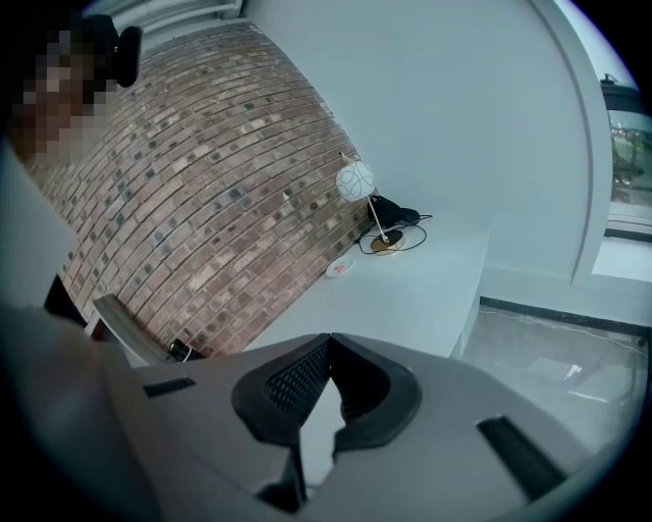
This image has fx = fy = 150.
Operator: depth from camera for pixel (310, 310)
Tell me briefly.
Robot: Pixel (310, 310) is at a depth of 57.6cm.
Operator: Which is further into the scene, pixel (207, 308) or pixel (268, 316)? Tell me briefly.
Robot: Of the two, pixel (207, 308) and pixel (268, 316), the farther is pixel (268, 316).
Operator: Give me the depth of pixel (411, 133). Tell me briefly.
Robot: Pixel (411, 133) is at a depth of 53.6cm.
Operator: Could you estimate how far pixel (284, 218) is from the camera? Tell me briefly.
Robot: From the lens, pixel (284, 218) is about 64.0cm away.
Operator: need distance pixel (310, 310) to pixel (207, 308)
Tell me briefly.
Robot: The vector from pixel (310, 310) to pixel (207, 308) has a length of 41.6cm.
